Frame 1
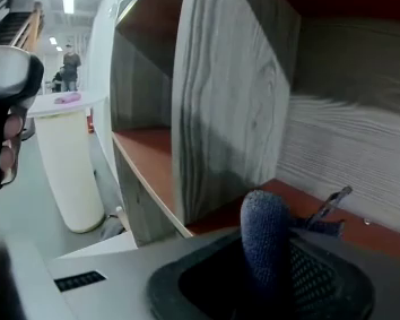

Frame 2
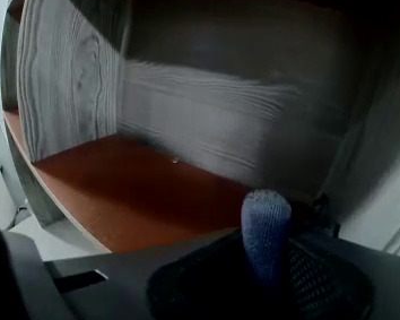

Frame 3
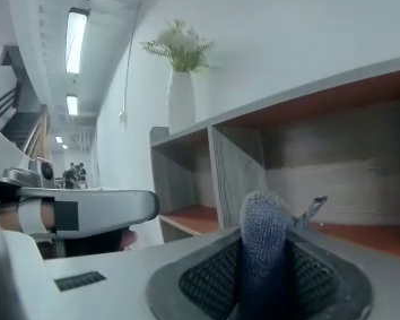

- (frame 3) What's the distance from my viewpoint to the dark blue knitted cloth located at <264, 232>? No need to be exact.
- 9 cm
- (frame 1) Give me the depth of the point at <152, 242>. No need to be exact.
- 53 cm
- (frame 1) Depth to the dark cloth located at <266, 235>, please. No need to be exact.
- 8 cm
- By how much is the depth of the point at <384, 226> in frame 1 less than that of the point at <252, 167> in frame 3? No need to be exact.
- 23 cm
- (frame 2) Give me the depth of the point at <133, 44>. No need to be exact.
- 22 cm
